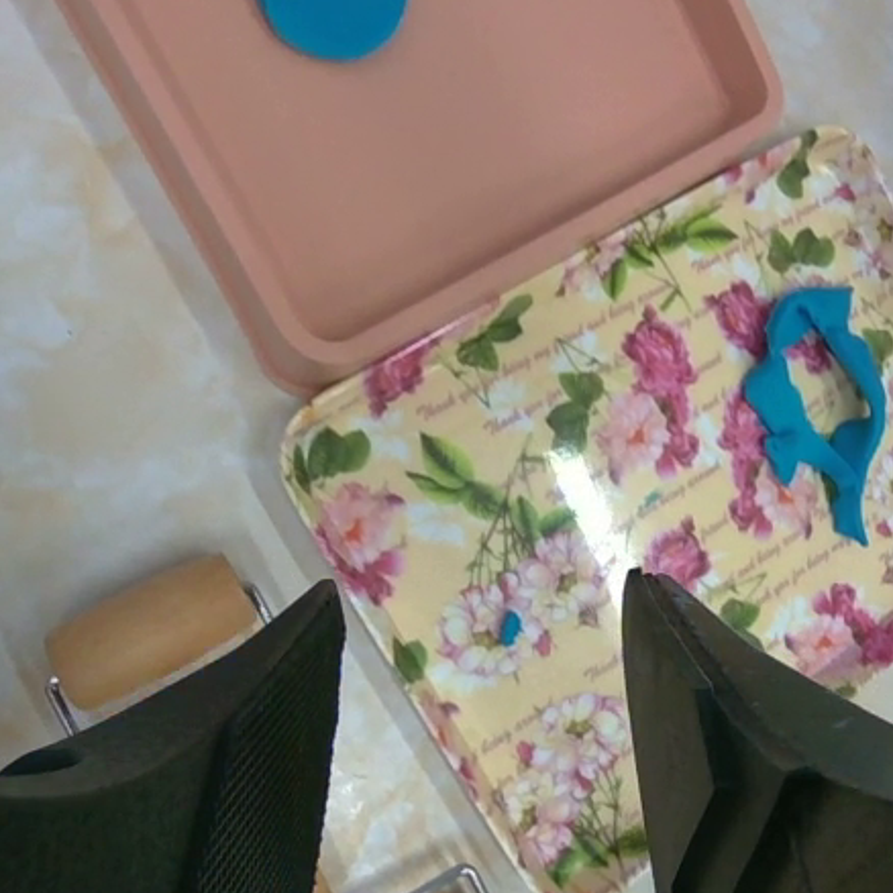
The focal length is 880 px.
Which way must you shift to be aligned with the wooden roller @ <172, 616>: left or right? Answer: Left.
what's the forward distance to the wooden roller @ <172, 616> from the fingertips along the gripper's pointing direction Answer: Roughly 2.5 inches.
